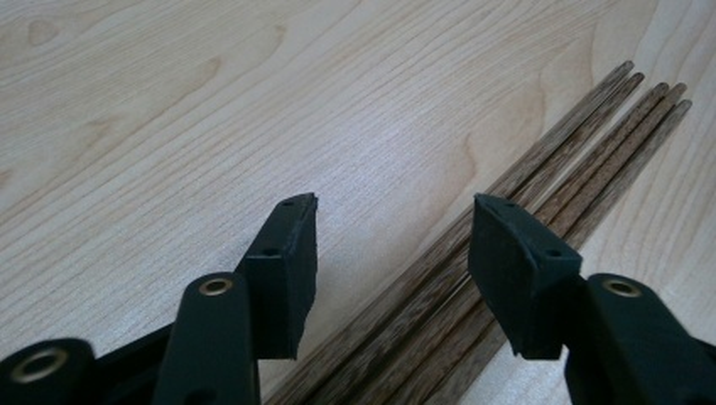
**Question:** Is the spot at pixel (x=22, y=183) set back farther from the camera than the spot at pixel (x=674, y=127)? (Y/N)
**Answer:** N

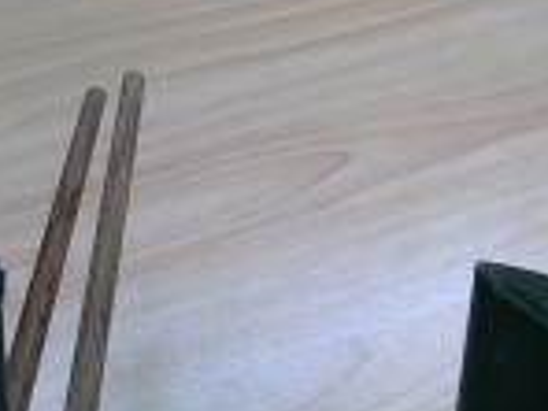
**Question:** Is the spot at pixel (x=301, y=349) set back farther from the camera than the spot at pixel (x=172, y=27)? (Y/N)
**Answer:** N

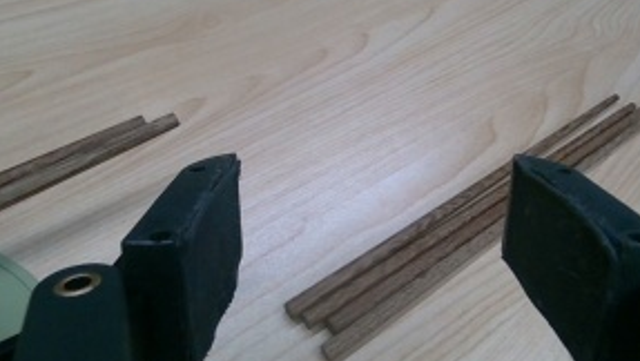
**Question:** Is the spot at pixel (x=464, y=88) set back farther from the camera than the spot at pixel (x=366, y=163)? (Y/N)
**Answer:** Y

